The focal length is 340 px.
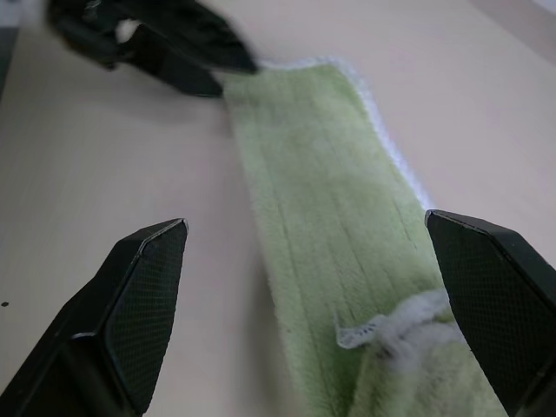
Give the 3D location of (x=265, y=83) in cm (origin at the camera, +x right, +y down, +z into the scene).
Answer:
(-0.6, -9.7, 26.6)

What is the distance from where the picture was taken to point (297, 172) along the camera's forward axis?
213mm

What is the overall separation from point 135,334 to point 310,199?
146mm

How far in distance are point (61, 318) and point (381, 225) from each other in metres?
0.170

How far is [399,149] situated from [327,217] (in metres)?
0.093

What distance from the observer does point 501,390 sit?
0.068 m

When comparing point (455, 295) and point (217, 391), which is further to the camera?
point (217, 391)

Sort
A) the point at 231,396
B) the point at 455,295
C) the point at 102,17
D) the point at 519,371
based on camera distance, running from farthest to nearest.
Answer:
the point at 102,17, the point at 231,396, the point at 455,295, the point at 519,371

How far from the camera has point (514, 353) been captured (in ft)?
0.212

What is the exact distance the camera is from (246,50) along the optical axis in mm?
213

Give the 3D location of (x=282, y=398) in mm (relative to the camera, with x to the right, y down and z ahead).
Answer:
(4, 74, 133)

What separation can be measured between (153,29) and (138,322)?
168 mm

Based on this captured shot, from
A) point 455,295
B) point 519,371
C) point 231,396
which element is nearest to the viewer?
point 519,371

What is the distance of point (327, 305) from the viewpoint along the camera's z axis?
0.159 meters

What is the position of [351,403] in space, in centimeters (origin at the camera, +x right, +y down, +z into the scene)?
(3.0, 7.6, 13.2)

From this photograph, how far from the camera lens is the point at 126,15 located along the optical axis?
184 millimetres

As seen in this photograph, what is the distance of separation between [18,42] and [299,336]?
0.931 feet

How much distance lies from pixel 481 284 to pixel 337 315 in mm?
88

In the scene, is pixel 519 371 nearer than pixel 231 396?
Yes

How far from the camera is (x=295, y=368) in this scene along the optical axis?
0.140m

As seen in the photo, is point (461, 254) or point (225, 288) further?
point (225, 288)

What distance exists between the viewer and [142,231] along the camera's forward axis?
0.085 meters

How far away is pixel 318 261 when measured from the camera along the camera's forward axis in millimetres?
174
